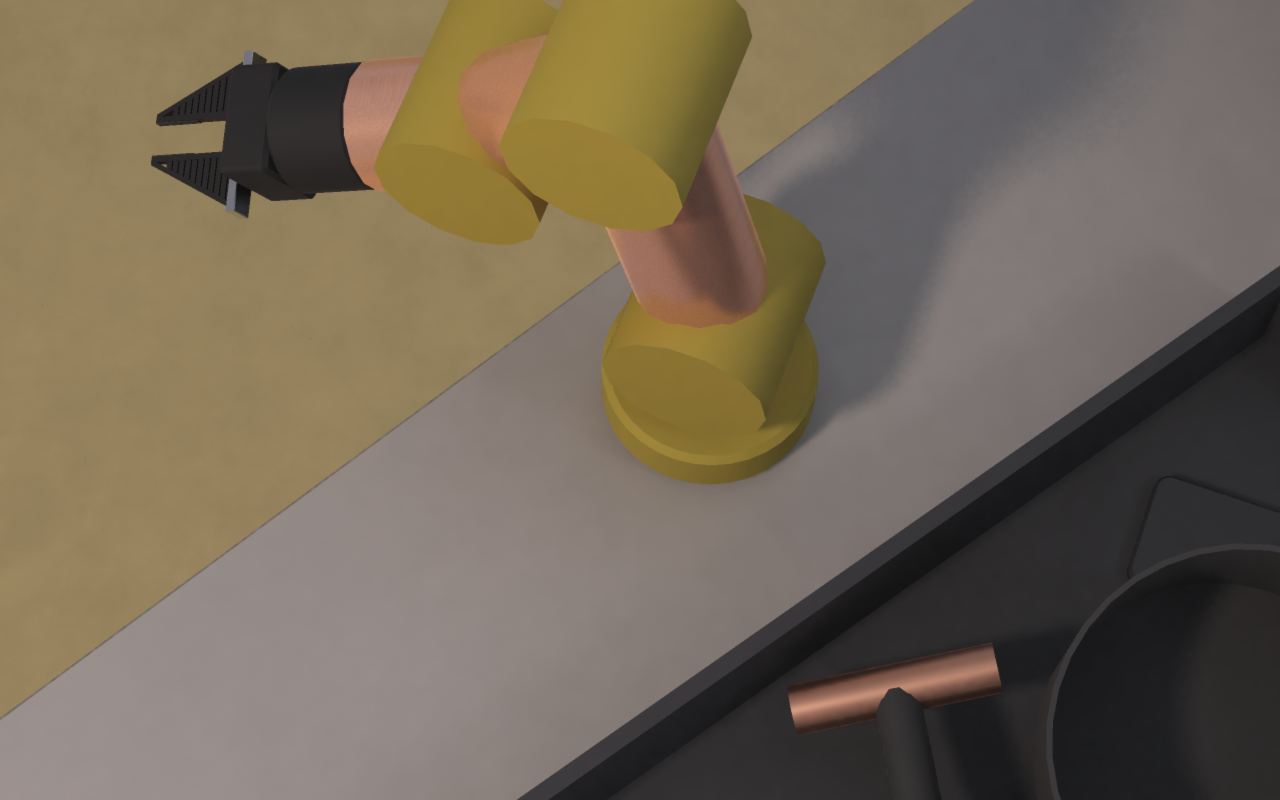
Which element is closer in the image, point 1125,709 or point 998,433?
point 1125,709

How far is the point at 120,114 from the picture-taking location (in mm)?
2645

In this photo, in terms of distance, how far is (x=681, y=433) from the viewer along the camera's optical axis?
5.367 ft

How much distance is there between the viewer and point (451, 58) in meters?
1.531

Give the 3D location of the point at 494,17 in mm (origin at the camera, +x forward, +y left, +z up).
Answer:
(1535, 76, 200)

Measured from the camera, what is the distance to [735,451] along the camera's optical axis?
5.353 ft

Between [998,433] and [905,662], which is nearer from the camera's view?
[905,662]

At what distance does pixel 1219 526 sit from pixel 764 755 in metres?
0.288

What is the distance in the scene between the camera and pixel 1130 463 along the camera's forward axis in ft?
5.470

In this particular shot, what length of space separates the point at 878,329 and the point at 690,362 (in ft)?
0.647

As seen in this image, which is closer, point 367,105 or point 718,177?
point 718,177

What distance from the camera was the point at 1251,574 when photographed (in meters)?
1.525

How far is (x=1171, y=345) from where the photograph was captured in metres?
1.619

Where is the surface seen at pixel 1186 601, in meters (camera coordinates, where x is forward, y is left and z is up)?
(1.562, -0.290, -0.107)

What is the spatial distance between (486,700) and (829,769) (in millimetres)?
190

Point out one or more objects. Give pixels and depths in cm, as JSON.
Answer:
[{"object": "hammer", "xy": [898, 708], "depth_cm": 153.3}]

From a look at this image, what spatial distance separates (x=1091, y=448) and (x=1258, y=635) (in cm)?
15.5

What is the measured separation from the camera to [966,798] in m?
1.583
